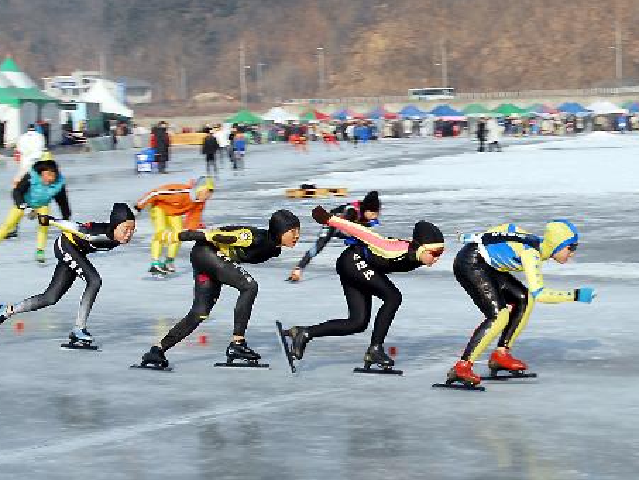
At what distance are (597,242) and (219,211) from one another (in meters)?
10.2

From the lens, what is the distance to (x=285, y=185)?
40.4 m

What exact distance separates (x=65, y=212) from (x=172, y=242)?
135 cm

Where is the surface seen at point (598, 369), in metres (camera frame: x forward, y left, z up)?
(12.15, -2.08, -0.96)

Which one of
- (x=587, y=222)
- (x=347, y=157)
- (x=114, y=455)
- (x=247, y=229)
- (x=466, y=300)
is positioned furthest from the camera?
(x=347, y=157)

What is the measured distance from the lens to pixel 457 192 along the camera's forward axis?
34899 millimetres

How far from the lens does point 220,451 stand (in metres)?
9.28

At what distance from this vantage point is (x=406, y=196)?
34074mm

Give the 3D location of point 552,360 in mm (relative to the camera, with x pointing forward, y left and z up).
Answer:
(12637, -1802, -934)

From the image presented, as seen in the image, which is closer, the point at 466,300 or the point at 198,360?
the point at 198,360

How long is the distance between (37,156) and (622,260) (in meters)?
10.8

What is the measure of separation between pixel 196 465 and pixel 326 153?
6205 centimetres

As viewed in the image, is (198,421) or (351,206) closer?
(198,421)

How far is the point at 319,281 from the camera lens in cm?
1867

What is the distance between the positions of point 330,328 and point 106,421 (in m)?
2.34

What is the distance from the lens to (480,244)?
11.2m

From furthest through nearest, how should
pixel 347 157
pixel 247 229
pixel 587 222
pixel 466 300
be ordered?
pixel 347 157 → pixel 587 222 → pixel 466 300 → pixel 247 229

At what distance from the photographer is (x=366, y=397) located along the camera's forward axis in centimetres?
1111

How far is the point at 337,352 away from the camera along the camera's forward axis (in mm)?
13369

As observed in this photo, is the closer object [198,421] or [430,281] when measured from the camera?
[198,421]

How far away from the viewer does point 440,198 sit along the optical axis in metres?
33.0

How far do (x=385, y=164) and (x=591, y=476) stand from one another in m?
45.6

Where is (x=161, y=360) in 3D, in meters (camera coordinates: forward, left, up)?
(12.34, 1.19, -0.91)
